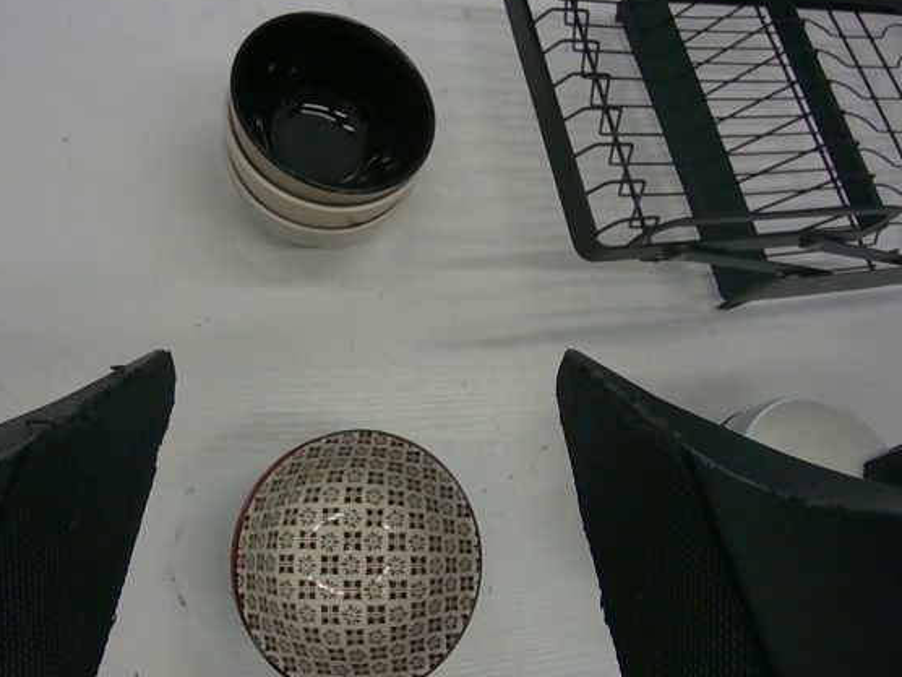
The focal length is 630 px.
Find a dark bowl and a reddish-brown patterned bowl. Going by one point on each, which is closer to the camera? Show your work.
Dark bowl: at (330, 101), depth ≈ 37.9 cm
Reddish-brown patterned bowl: at (356, 551), depth ≈ 33.8 cm
Comparison: 33.8 < 37.9
Closer: reddish-brown patterned bowl
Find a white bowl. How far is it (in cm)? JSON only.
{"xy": [305, 213], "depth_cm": 33.9}
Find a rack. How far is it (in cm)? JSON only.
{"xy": [636, 39], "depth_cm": 52.5}
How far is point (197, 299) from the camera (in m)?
0.388
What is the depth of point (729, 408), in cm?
45.9
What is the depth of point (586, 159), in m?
0.502
